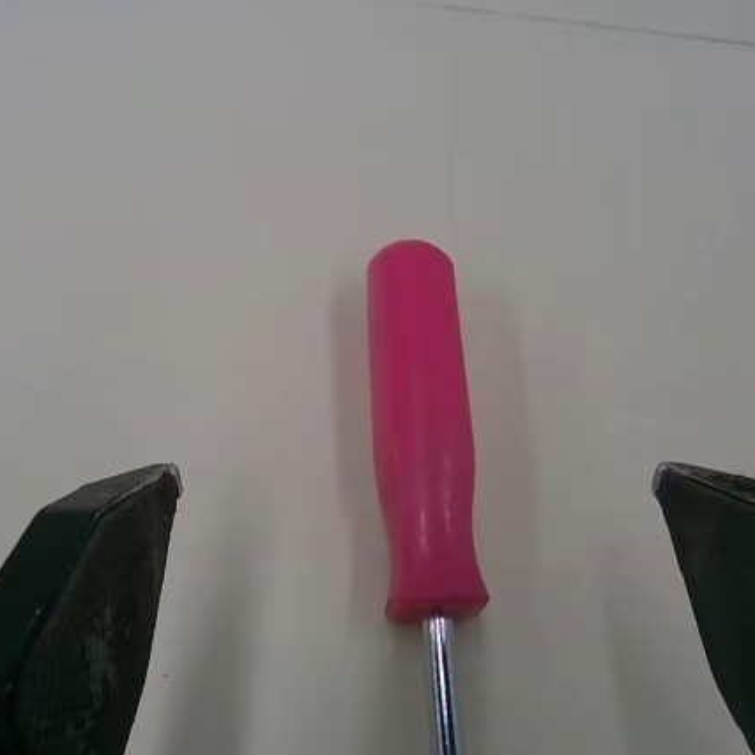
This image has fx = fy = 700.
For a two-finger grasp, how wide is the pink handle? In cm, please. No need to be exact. Probably around 2 centimeters.
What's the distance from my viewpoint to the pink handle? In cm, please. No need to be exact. Maybe 15 centimeters.
